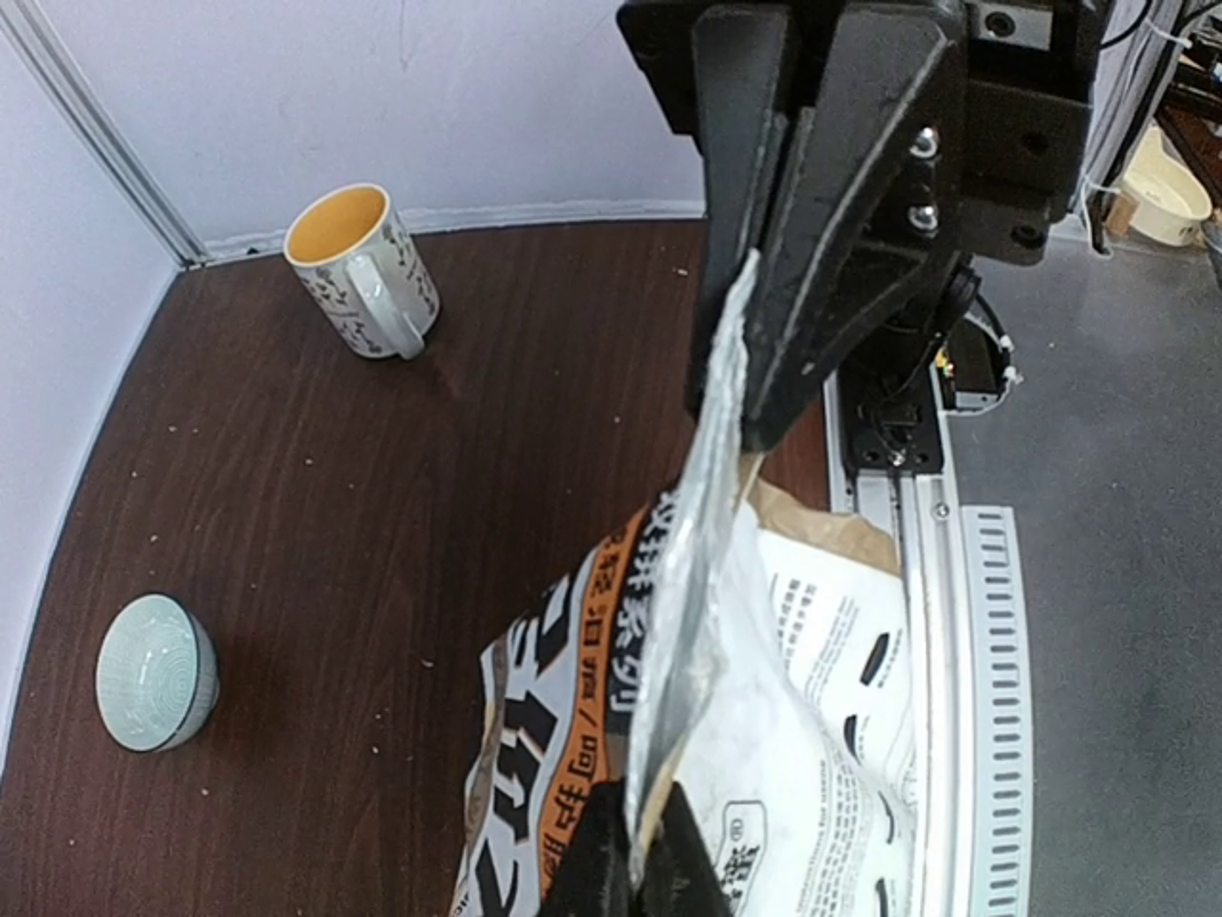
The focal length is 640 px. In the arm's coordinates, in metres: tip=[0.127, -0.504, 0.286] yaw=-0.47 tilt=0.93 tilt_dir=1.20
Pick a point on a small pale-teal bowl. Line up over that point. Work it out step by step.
Small pale-teal bowl: pixel (159, 686)
Going straight down, the gripper lands at: (699, 802)
Offset right in the picture ≈ -0.381 m
Offset up in the picture ≈ 0.043 m
Picture right, in the arm's axes = (cos(yaw), sin(yaw)) = (cos(-0.47), sin(-0.47)) = (0.892, -0.453)
Picture up, in the arm's axes = (-sin(yaw), cos(yaw)) = (0.453, 0.892)
Move = offset right × picture right + offset up × picture up = -0.381 × (0.892, -0.453) + 0.043 × (0.453, 0.892) = (-0.320, 0.211) m
New position = tip + move = (0.127, -0.504) + (-0.320, 0.211) = (-0.193, -0.293) m
Length of the move = √((-0.320)² + 0.211²) = 0.383 m
Lined up before moving (within 0.02 m)? 0.383 ≥ 0.02, so no
